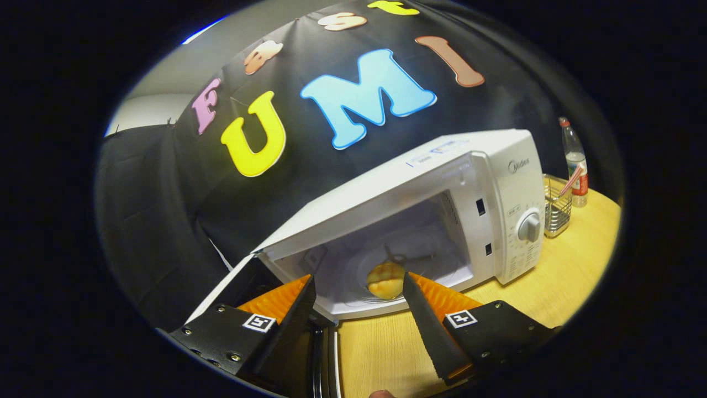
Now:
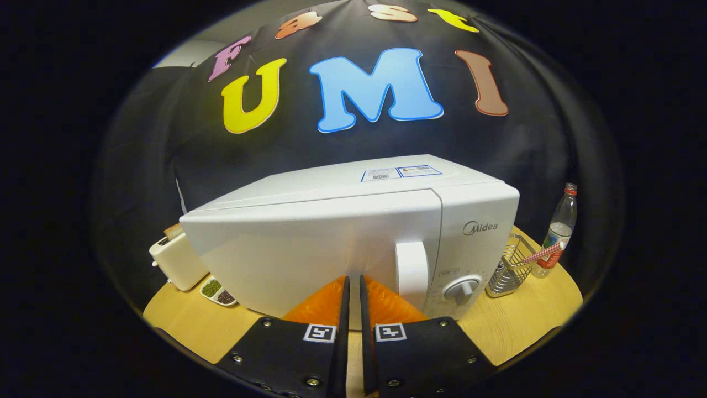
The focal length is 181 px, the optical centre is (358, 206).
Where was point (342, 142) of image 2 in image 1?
[362, 151]
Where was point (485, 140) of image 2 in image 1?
[480, 109]
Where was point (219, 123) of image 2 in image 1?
[233, 171]
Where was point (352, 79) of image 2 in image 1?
[345, 92]
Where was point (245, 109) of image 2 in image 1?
[254, 150]
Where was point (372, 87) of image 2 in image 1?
[366, 94]
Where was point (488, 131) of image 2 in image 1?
[478, 101]
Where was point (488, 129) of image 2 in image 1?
[478, 99]
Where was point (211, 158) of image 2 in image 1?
[237, 205]
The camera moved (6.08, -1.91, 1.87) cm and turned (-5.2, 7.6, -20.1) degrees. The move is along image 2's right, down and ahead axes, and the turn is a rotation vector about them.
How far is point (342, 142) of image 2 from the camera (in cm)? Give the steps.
Match in image 1: (362, 151)
Lens distortion: too large to triangulate
Depth by eye: about 46.1 cm
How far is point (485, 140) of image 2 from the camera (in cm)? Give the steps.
Match in image 1: (480, 109)
Lens distortion: too large to triangulate
Depth by eye: about 38.1 cm
